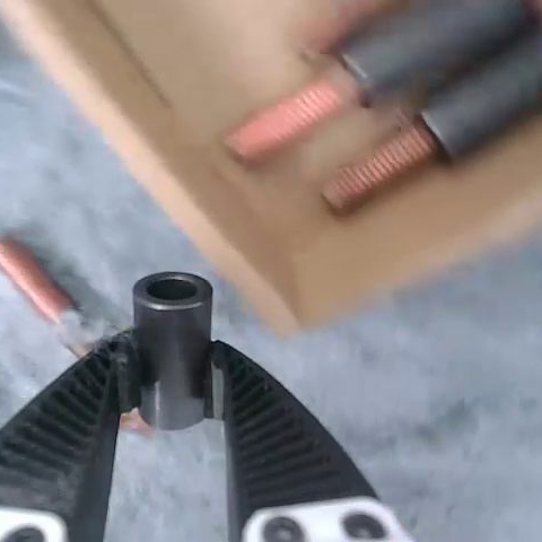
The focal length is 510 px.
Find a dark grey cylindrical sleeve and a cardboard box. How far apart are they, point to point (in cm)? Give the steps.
Dark grey cylindrical sleeve: at (498, 96), depth ~ 11.3 cm
Cardboard box: at (164, 72), depth ~ 12.7 cm
Difference across the image ~ 7.6 cm
Depth difference = 12.7 - 11.3 = 1.4 cm
Straight-line distance = sqrt(difference across the image**2 + depth difference**2) = sqrt(7.6**2 + 1.4**2) = 7.7 cm
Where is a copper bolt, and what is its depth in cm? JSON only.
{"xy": [410, 151], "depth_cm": 12.3}
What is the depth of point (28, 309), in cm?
15.3
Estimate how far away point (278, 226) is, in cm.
14.1
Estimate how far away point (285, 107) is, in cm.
12.4
